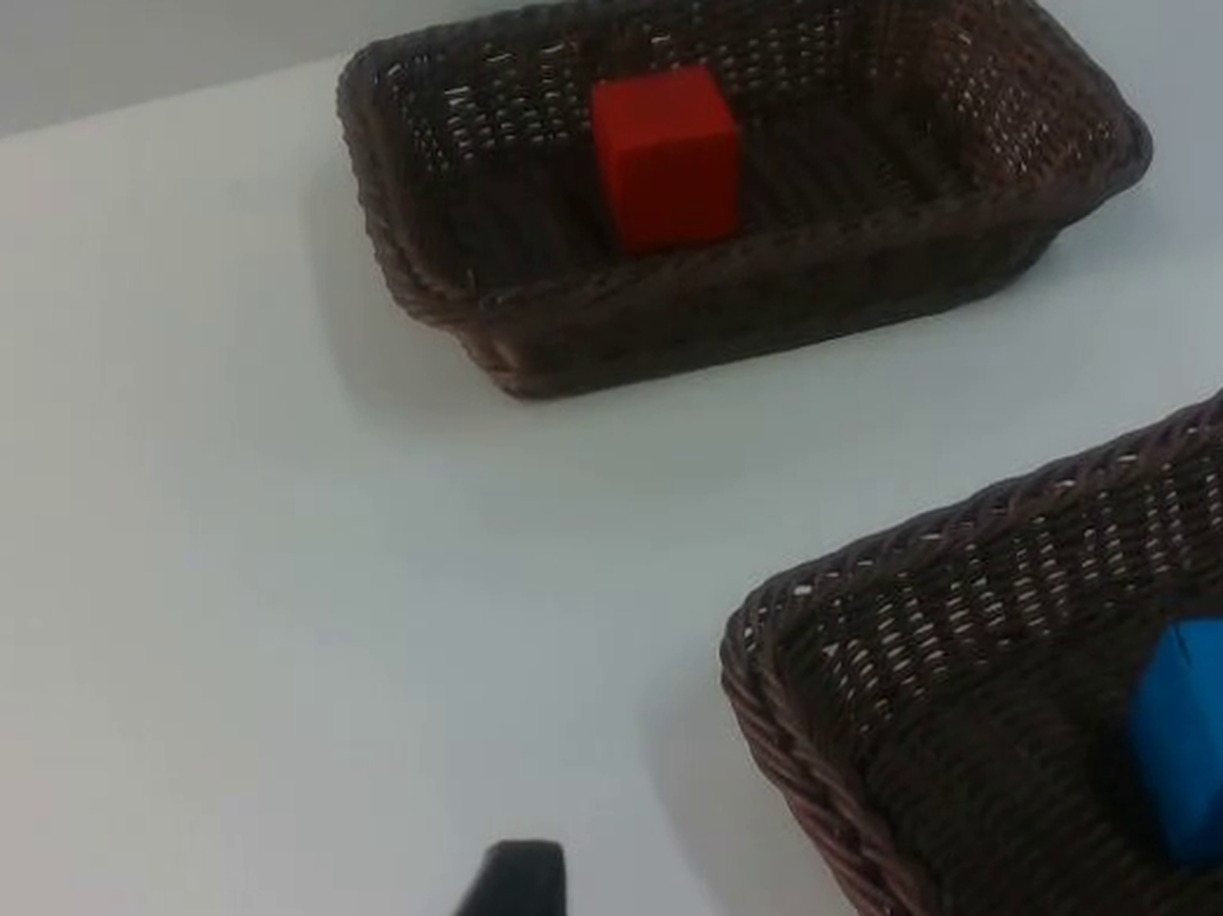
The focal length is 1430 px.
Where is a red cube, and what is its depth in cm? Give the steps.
Pixel: (666, 158)
Edges: (601, 174), (739, 147)
Apparent span = √((739 − 601)² + (174 − 147)²) = 141 px
Real span ≈ 5.5 cm
Distance from the camera = focal length × real span / apparent span = 1430 × 5.5 / 141 = 55.8 cm
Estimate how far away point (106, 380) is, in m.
0.588
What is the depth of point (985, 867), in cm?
41.7
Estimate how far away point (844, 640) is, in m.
0.433
